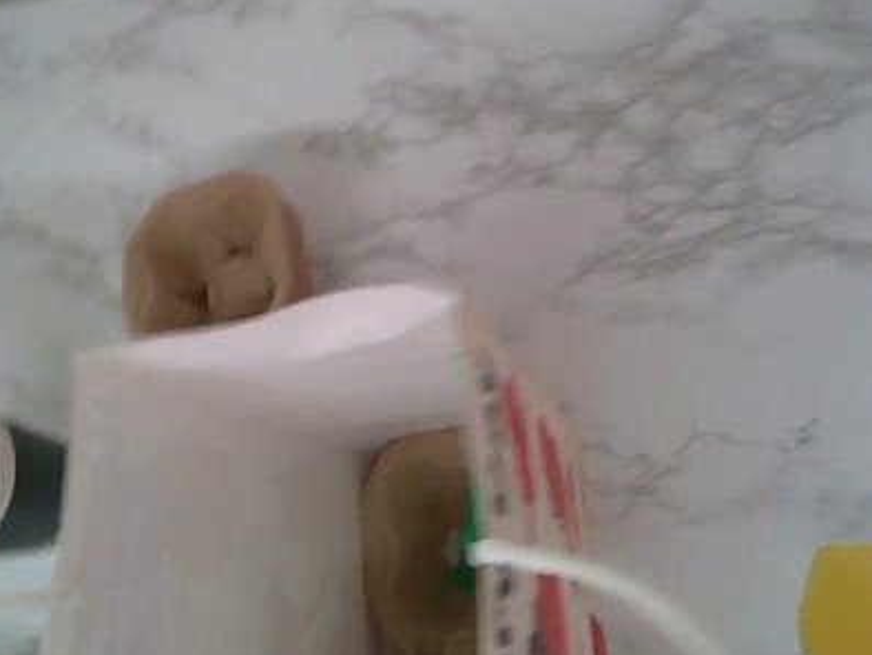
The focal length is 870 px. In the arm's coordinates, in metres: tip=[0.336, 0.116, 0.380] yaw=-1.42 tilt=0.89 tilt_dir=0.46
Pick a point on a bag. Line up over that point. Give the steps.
Bag: pixel (260, 552)
Going straight down, the gripper lands at: (648, 611)
Offset right in the picture ≈ -0.130 m
Offset up in the picture ≈ 0.020 m
Picture right, in the arm's axes = (cos(yaw), sin(yaw)) = (cos(-1.42), sin(-1.42)) = (0.150, -0.989)
Picture up, in the arm's axes = (-sin(yaw), cos(yaw)) = (0.989, 0.150)
Move = offset right * picture right + offset up * picture up = -0.130 * (0.150, -0.989) + 0.020 * (0.989, 0.150) = (0.000, 0.132) m
Goal = tip + move = (0.336, 0.116) + (0.000, 0.132) = (0.336, 0.248) m
Length of the move = sqrt(0.000^2 + 0.132^2) = 0.132 m
Lined up already (within 0.02 m)? 0.132 >= 0.02, so no
